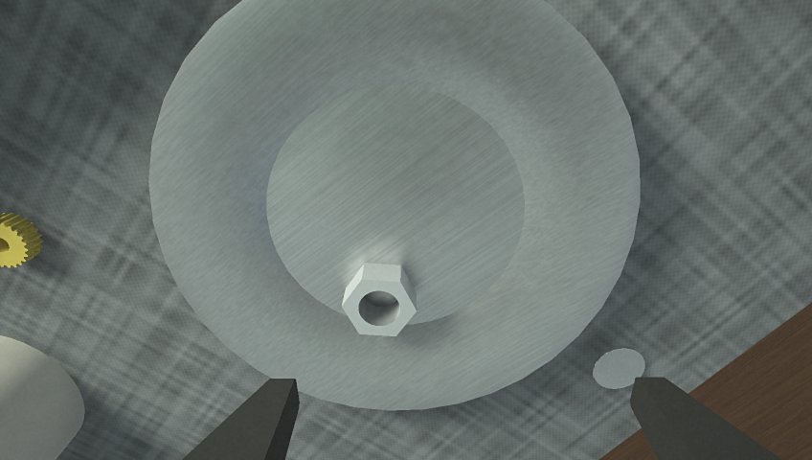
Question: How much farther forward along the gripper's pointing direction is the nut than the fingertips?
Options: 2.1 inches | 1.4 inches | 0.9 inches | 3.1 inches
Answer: 3.1 inches

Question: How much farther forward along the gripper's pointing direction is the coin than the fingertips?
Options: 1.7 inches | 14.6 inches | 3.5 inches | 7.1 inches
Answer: 3.5 inches

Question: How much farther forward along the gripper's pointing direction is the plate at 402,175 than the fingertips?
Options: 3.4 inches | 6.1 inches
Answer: 3.4 inches

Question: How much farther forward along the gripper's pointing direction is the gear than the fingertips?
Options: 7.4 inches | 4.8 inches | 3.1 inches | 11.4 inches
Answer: 3.1 inches

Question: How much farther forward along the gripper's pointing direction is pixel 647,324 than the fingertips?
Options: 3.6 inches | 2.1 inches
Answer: 3.6 inches

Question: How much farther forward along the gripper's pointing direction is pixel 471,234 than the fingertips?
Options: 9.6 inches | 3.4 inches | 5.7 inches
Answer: 3.4 inches

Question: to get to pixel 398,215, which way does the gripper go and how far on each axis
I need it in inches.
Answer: left: 0.7 inches, up: 0.3 inches, forward: 3.4 inches

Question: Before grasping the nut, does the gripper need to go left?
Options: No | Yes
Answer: Yes

